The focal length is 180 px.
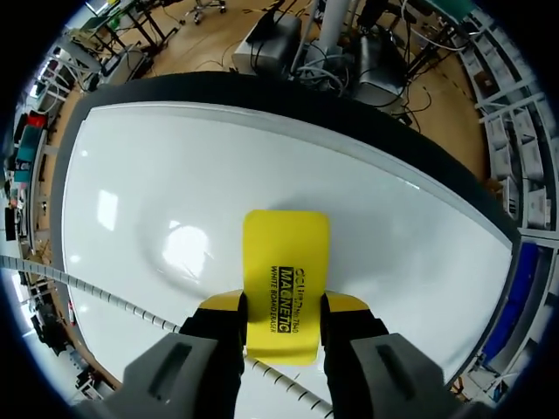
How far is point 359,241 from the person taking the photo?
0.14 metres

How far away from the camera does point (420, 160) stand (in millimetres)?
141

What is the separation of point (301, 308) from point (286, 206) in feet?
0.25

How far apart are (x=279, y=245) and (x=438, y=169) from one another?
7.35 inches

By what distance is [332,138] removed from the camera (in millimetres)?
138

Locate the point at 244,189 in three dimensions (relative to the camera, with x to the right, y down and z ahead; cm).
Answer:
(-3.0, -1.9, 13.9)

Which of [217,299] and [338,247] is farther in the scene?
[338,247]

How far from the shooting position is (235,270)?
0.14 metres

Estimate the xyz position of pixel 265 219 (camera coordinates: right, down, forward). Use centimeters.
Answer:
(-1.0, 0.3, 9.3)

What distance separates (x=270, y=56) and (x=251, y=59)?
0.09 m

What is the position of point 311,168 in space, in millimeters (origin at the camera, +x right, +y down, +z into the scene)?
(21, -35, 139)

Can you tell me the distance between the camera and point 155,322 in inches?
5.61

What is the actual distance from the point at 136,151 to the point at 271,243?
175 mm

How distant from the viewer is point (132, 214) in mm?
140

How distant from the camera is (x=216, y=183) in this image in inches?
5.49

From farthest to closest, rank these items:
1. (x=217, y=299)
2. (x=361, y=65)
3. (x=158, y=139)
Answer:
(x=361, y=65) > (x=158, y=139) > (x=217, y=299)

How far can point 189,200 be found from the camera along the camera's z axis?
0.459 feet

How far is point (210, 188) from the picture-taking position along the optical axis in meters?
0.14

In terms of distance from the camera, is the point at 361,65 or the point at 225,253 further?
the point at 361,65

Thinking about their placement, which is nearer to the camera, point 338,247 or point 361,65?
point 338,247

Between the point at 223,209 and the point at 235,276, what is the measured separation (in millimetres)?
55

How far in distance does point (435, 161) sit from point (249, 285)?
0.686ft

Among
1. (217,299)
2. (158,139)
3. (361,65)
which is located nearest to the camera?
(217,299)
